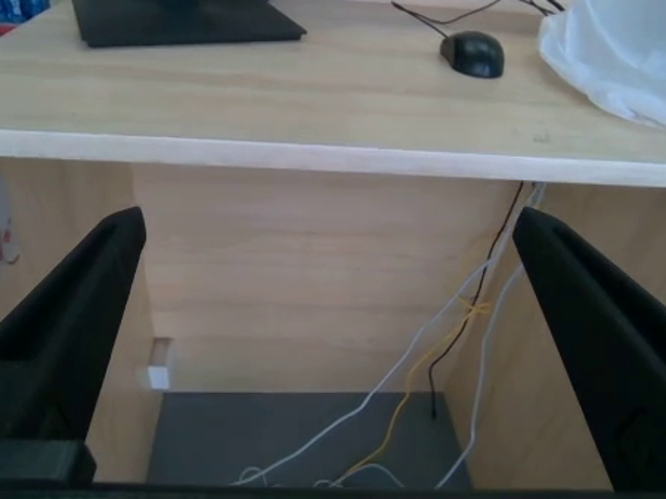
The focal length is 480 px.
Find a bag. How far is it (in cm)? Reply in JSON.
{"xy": [660, 56], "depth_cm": 38.0}
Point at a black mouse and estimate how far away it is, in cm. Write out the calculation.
Position in the image: (470, 49)
Endpoints: (442, 54), (502, 54)
Apparent span = 502 - 442 = 60 px
Real span ≈ 6.0 cm
Depth = focal length × real span / apparent span = 480 × 6.0 / 60 = 48.0 cm
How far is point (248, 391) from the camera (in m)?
1.257
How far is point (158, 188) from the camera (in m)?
0.856
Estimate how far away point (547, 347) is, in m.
0.861
